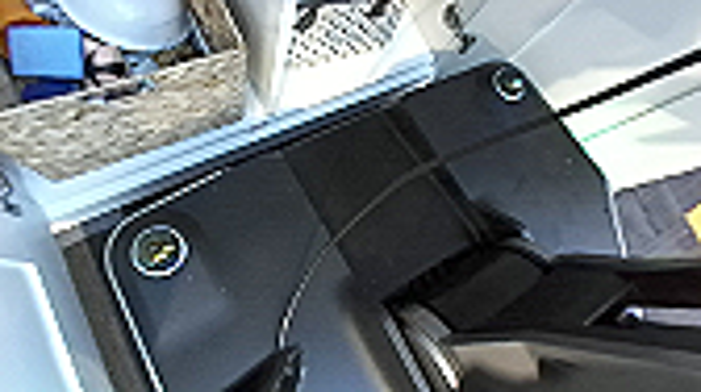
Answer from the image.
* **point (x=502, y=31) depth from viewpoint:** 0.651 m
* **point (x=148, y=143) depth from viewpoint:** 0.564 m
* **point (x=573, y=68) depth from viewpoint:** 0.592 m
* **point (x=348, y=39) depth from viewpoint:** 0.695 m
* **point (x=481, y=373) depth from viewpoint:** 0.302 m
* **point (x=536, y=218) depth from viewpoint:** 0.512 m
